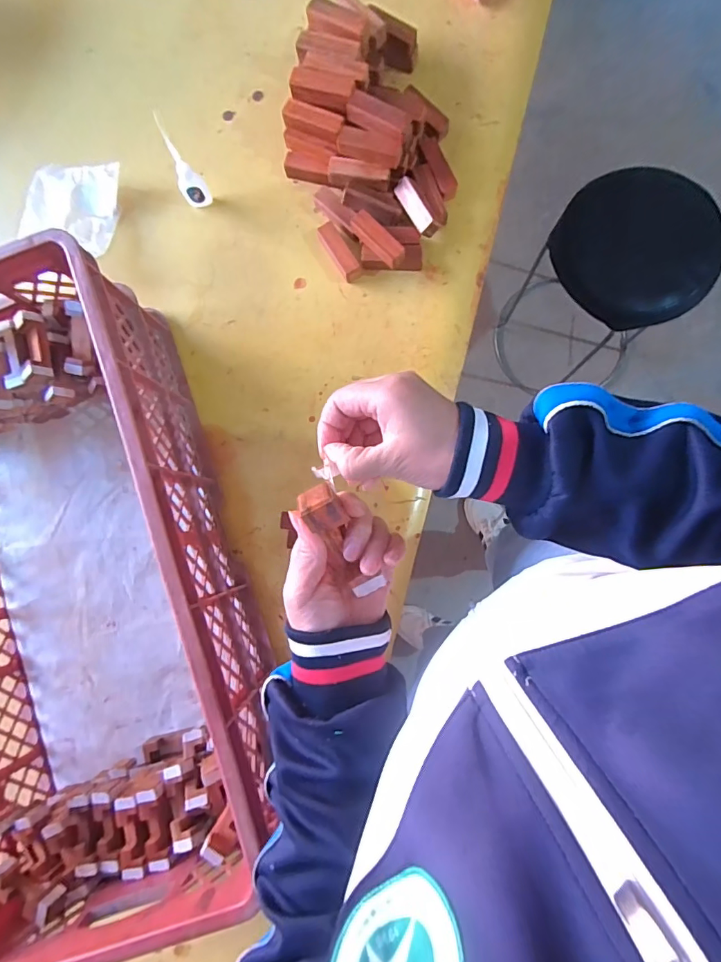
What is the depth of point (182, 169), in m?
0.576
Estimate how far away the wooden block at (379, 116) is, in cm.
54.9
